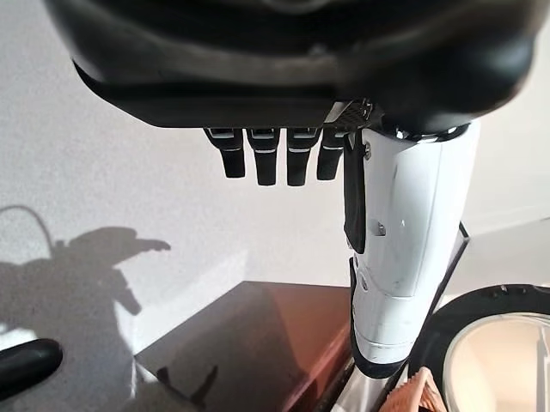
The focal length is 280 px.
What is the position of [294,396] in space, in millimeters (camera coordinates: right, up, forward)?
(11, -196, 279)

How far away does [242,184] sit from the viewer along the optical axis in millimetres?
706

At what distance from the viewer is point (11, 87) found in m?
0.452

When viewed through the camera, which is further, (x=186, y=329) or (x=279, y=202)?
(x=279, y=202)

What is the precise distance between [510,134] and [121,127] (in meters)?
1.757

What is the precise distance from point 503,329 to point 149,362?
2.184 feet

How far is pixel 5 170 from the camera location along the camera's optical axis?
0.430 metres

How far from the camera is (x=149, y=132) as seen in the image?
577 mm

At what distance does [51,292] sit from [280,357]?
1.225 feet

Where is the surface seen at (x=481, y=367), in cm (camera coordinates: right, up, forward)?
(39.5, -33.1, 55.0)

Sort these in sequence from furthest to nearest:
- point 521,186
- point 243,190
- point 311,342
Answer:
point 521,186, point 243,190, point 311,342

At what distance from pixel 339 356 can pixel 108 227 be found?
0.433 metres

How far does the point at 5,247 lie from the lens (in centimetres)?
41.4

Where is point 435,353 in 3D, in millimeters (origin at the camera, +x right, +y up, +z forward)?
(304, -302, 553)

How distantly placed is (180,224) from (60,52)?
1.255 feet

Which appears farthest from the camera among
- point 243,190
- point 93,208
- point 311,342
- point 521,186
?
point 521,186

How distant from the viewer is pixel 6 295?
40.3 centimetres

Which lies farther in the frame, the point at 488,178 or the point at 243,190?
the point at 488,178

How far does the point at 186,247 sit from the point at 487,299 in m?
0.655

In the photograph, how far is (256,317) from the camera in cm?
46.0

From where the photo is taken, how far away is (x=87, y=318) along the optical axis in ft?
1.476

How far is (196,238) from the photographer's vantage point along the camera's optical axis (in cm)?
59.4
